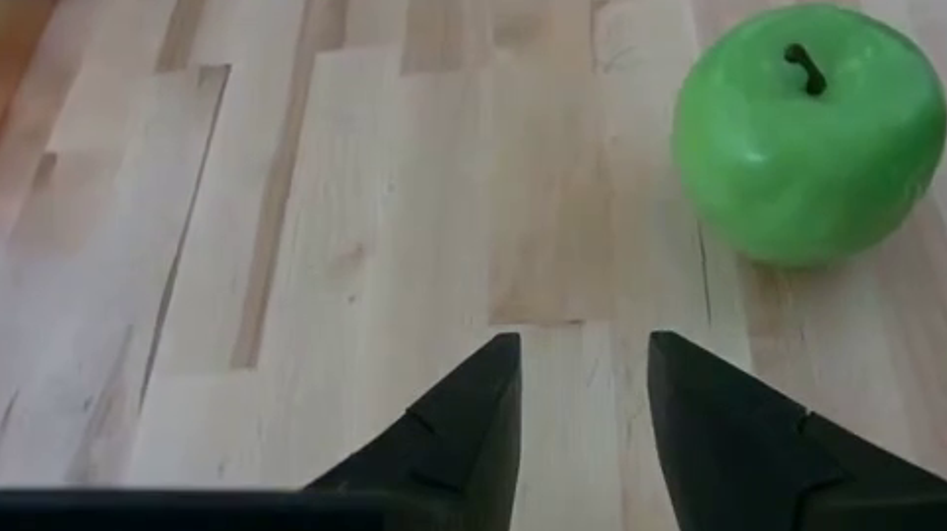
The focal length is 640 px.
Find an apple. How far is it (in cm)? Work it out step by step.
Position in the image: (810, 122)
Opposite edges: (715, 225), (904, 36)
Apparent span = sqrt((904 - 715)^2 + (225 - 36)^2) = 267 px
Real span ≈ 7.4 cm
Depth = focal length * real span / apparent span = 640 * 7.4 / 267 = 17.7 cm
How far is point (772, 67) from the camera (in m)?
0.180
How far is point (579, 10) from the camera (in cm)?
29.3
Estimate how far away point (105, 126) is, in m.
0.303
